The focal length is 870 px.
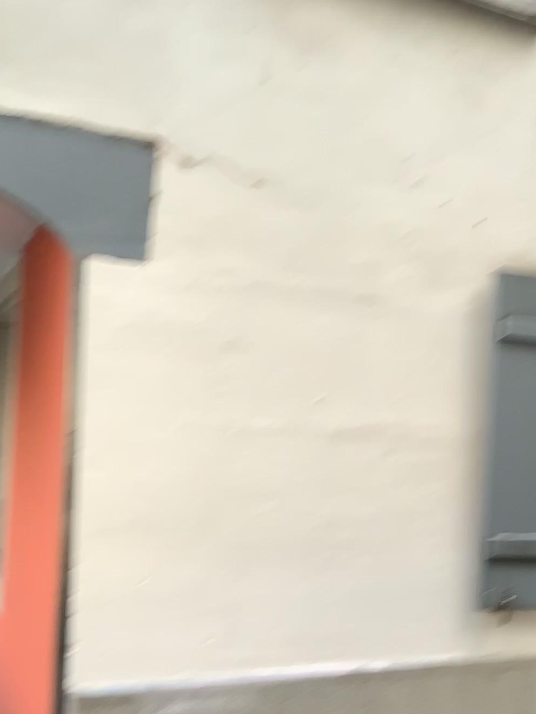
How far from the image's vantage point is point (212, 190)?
110 inches

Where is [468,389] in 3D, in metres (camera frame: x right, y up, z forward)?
(0.73, -0.12, 3.12)

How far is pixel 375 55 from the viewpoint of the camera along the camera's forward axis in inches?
120

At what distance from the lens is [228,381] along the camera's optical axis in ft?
9.09

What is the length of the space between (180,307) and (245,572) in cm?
86

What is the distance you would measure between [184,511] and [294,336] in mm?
676

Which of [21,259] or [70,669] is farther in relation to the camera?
[21,259]

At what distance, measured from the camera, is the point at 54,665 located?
248 centimetres

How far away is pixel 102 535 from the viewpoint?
2569 millimetres

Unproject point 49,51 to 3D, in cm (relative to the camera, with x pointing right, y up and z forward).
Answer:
(-63, 89, 261)

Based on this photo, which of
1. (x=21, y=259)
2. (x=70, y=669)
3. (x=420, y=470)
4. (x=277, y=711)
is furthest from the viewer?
(x=21, y=259)

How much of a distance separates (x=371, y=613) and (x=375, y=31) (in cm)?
199

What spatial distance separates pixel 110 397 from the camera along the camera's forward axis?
2.62 meters

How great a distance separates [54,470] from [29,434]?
5.3 inches

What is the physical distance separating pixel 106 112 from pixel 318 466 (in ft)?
4.24

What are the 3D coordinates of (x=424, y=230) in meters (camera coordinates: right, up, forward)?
(0.55, 0.44, 3.08)

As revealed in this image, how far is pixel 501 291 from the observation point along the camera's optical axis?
3.13 meters

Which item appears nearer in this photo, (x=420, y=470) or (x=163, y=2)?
(x=163, y=2)

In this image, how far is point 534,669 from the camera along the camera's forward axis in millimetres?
3138

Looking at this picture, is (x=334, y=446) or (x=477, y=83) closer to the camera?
(x=334, y=446)

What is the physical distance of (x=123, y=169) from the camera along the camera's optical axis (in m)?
2.70

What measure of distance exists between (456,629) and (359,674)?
16.9 inches

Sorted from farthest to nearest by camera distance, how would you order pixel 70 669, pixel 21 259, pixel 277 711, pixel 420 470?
pixel 21 259, pixel 420 470, pixel 277 711, pixel 70 669
